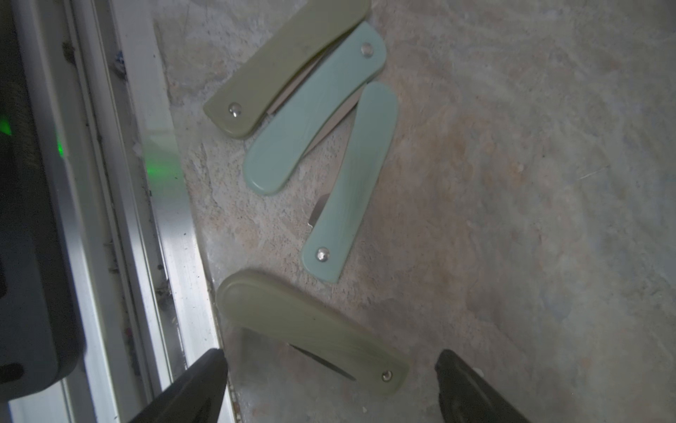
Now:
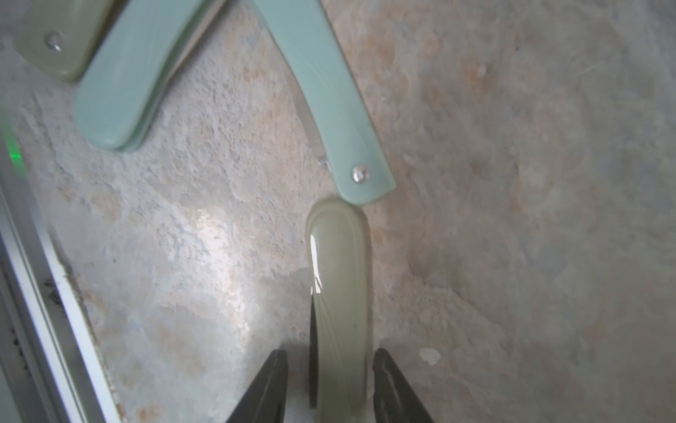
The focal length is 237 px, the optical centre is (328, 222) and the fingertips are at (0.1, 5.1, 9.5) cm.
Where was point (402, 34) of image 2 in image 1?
[471, 136]
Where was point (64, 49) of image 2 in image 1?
[240, 116]
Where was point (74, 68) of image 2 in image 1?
[244, 130]
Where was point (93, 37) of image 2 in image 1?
[263, 110]
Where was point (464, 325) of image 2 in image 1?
[500, 351]
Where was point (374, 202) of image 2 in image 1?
[444, 252]
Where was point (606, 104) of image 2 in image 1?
[597, 200]
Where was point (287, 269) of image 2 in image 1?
[379, 298]
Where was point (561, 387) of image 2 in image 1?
[564, 404]
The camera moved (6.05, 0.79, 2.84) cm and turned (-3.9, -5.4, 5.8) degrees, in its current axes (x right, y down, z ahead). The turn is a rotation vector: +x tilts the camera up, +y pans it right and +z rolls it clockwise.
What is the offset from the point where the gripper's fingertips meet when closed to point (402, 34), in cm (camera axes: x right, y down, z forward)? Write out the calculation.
Same point in image 1: (471, 136)
Lens distortion: small
Corrected for the turn = (471, 136) rotated by (3.9, 5.4, -5.8) degrees = (497, 94)
Parallax in x = 497 − 402 = 95 px
Pixels from centre = 497 − 328 = 169 px
Depth = (focal length × move right − pixels from centre × move ahead) ÷ parallax = (237 × 6.05 − 169 × 2.84) ÷ 95 = (1433.85 − 479.96) ÷ 95 = 953.89 ÷ 95 = 10.0 cm
Right of the camera ≈ 3.1 cm
Down from the camera ≈ -7.4 cm
From the fingertips = (right, down, depth) − fingertips = (3.1, -7.4, 10.0) − (0.1, 5.1, 9.5) = (3.0, -12.5, 0.5) cm
Between the fingers? no
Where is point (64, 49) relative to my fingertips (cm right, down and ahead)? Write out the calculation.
Same point in image 1: (240, 116)
Lens distortion: small
Corrected for the turn = (240, 116) rotated by (3.9, 5.4, -5.8) degrees = (251, 108)
Parallax in x = 251 − 64 = 187 px
Pixels from centre = 251 − 328 = -77 px
Depth = (focal length × move right − pixels from centre × move ahead) ÷ parallax = (237 × 6.05 − (-77) × 2.84) ÷ 187 = (1433.85 − (-218.68)) ÷ 187 = 1652.53 ÷ 187 = 8.8 cm
Right of the camera ≈ -9.8 cm
Down from the camera ≈ -6.0 cm
From the fingertips = (right, down, depth) − fingertips = (-9.8, -6.0, 8.8) − (0.1, 5.1, 9.5) = (-9.9, -11.1, -0.7) cm
Between the fingers? no
